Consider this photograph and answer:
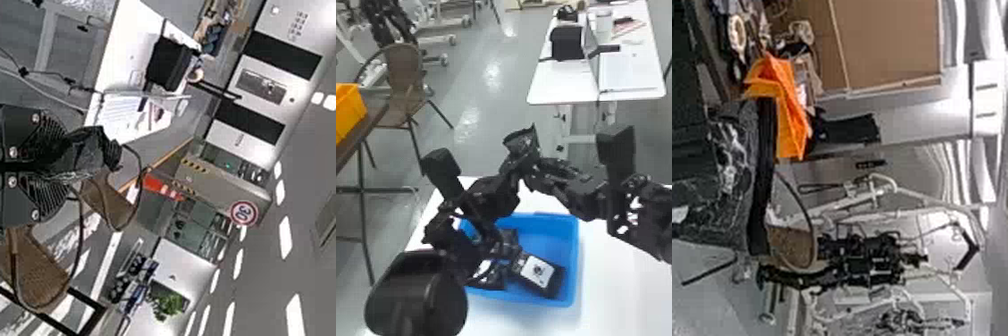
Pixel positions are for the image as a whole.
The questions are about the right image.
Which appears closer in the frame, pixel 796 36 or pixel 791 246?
pixel 791 246

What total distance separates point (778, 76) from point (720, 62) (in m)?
0.215

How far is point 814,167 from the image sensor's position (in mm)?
4924

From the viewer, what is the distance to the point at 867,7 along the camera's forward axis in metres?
3.461

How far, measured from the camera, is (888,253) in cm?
296.7

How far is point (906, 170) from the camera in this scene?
514.4 cm

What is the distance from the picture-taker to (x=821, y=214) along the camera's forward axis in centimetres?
380.2

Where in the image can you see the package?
(731, 179)

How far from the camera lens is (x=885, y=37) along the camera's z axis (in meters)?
3.620

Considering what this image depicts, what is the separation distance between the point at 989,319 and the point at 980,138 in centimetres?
360.7

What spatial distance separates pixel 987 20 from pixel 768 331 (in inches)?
150.14

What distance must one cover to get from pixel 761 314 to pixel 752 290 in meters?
0.257

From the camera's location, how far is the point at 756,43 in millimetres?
1498

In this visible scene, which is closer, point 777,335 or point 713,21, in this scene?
point 713,21

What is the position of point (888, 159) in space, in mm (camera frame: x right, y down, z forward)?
(582, -105, 5034)

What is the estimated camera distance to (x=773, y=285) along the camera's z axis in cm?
346.1

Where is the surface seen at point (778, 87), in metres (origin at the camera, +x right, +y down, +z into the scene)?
(-0.210, -0.275, 1.289)

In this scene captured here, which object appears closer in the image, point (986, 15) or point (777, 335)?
point (777, 335)
